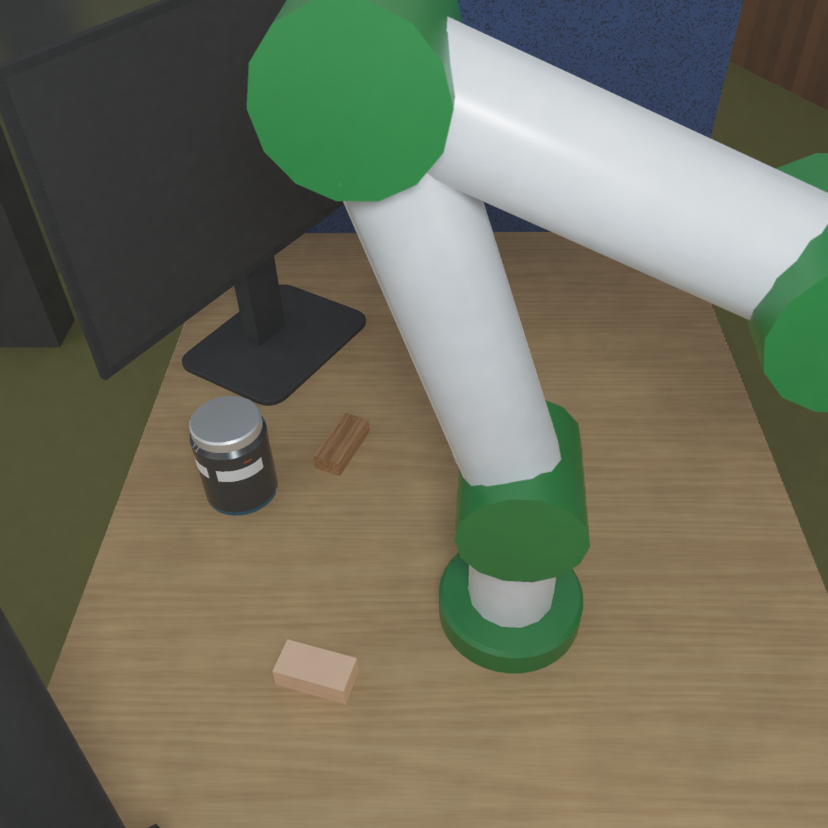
**Question:** For this image, is the block at pixel [315, 671] less than 1 m away from the camera? Reply YES or NO.
**Answer:** YES

**Question:** Give an estimate of the distance between the monitor at pixel [170, 194] and the jar at pixel [233, 455]. Answer in m.
**Answer:** Roughly 0.283 m

**Question:** Given pixel [734, 339] and the jar at pixel [233, 455], return the one farther from the camera.
**Answer:** Pixel [734, 339]

**Question:** How far does pixel [554, 474] lie from the point of view of this shot? Answer in m.
**Answer:** Roughly 0.630 m

**Question:** From where the camera sits, does the monitor at pixel [170, 194] lie nearer than pixel [463, 93]? Reply YES or NO.
**Answer:** NO

**Question:** Who's closer to the camera, pixel [417, 385] or pixel [86, 728]?
**Answer:** Pixel [86, 728]

**Question:** Can you estimate how far pixel [660, 248] is from the block at pixel [315, 671]? Answer in m.
**Answer:** Roughly 0.489 m

**Question:** Camera distance of pixel [421, 708]? Answer in m.
**Answer:** Roughly 0.737 m

